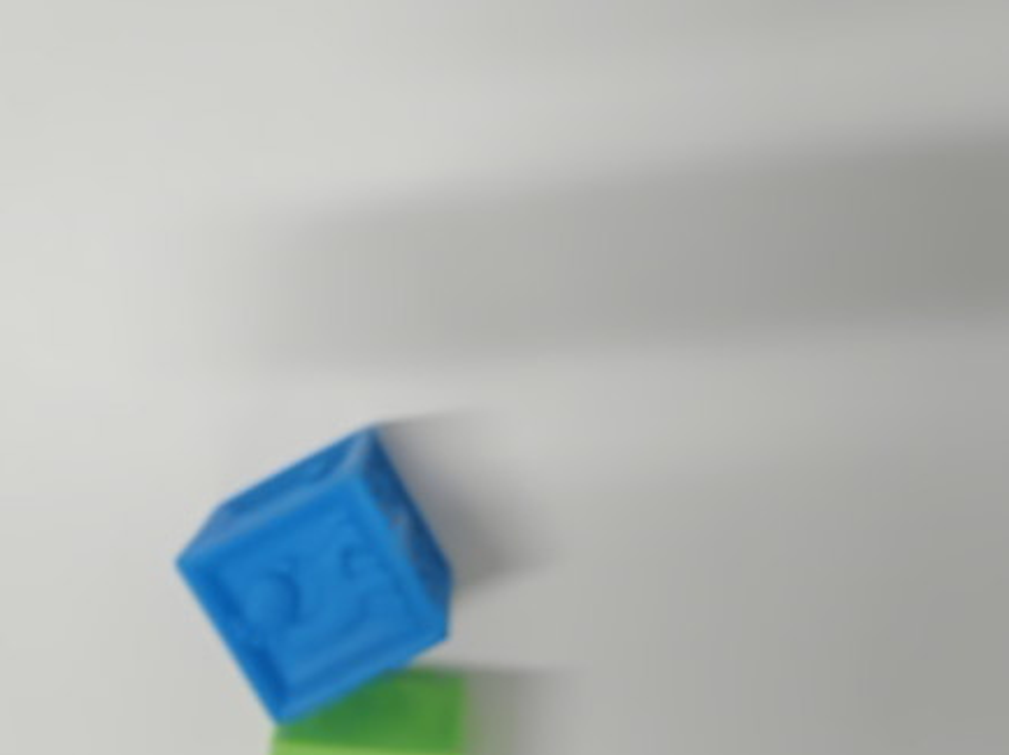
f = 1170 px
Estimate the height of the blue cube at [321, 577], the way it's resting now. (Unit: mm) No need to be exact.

~51 mm

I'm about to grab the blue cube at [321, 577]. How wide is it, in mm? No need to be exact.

~68 mm

